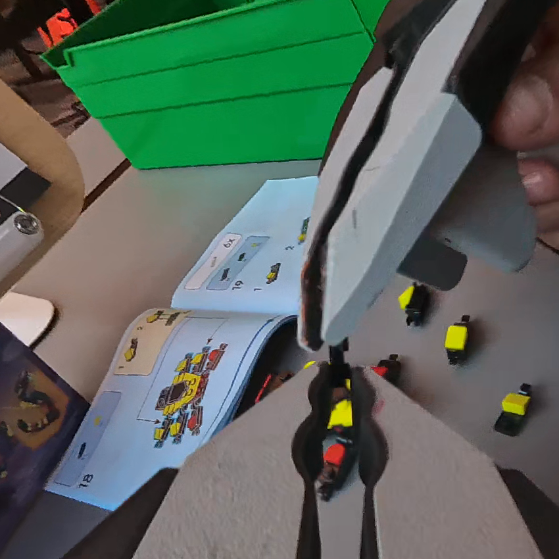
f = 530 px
Camera distance of point (104, 483) (cm)? 24.9 cm.
Looking at this photo, what's the depth of point (174, 33) (cm)? 40.6 cm.
What distance separates point (77, 211) from the camera (cm)? 37.6 cm.
Need to know if point (442, 210) is further from the camera than point (504, 508). Return a boolean. True
depth of point (109, 167)
Measure in cm. 58.4 cm.
Quick sanity check: point (409, 479) more than 6.5 cm out from the camera? Return a boolean. True
